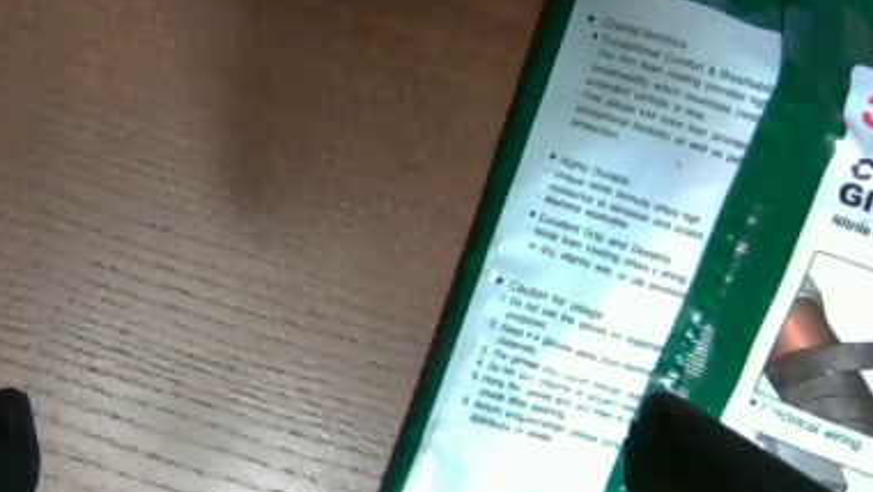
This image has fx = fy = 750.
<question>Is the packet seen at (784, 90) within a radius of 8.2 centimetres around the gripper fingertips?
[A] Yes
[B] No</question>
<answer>B</answer>
